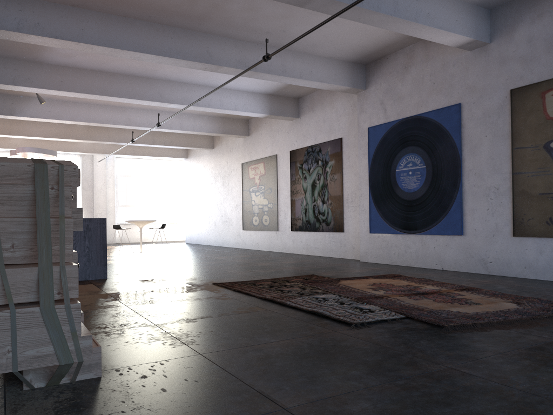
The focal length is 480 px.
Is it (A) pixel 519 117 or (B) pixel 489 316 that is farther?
(A) pixel 519 117

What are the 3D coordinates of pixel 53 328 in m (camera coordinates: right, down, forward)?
(-1.22, 0.55, 2.39)

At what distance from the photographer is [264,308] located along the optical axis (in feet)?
15.6

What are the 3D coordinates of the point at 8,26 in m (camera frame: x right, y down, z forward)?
(-3.85, -2.56, 6.40)

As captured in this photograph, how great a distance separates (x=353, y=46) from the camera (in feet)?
28.1

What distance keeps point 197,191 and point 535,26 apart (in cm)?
1405

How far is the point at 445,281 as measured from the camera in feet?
21.3

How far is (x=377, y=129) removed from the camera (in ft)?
30.6

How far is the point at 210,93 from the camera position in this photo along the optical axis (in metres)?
8.94

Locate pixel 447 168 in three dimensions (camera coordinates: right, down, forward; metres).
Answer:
(2.48, -0.81, 7.88)

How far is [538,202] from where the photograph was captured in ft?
21.5

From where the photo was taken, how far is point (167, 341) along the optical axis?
3.50 meters

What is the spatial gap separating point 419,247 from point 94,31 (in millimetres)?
6233

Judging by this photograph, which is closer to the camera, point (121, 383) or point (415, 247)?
point (121, 383)

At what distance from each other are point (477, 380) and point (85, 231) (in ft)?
21.2

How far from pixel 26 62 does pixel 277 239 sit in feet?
23.4

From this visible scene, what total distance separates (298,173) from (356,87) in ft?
10.8

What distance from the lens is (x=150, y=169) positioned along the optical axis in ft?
71.4

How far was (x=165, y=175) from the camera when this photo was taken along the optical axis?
2214 cm

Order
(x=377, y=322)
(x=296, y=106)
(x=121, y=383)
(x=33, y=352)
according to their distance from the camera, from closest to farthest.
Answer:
(x=33, y=352), (x=121, y=383), (x=377, y=322), (x=296, y=106)

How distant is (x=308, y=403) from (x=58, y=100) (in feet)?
39.3

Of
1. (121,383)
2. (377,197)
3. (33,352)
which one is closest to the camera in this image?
(33,352)
